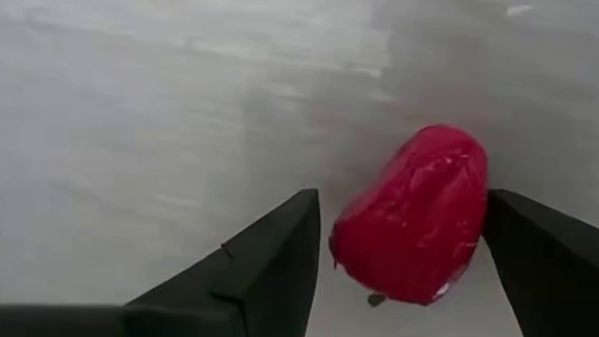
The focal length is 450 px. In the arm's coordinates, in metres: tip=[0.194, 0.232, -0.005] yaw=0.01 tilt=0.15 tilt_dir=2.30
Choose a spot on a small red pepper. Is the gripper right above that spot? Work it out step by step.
Small red pepper: pixel (414, 214)
Where the gripper would land: (401, 213)
Error right in the picture ≈ 0.003 m
Error up in the picture ≈ 0.009 m
Picture right, in the arm's axes = (cos(yaw), sin(yaw)) = (cos(0.01), sin(0.01)) = (1.000, 0.010)
Picture up, in the arm's axes = (-sin(yaw), cos(yaw)) = (-0.010, 1.000)
Move = error right · picture right + error up · picture up = 0.003 · (1.000, 0.010) + 0.009 · (-0.010, 1.000) = (0.003, 0.009) m
New position = tip + move = (0.194, 0.232) + (0.003, 0.009) = (0.197, 0.241) m
Length of the move = √(0.003² + 0.009²) = 0.009 m
Lined up (within 0.02 m)? 0.009 < 0.02, so yes
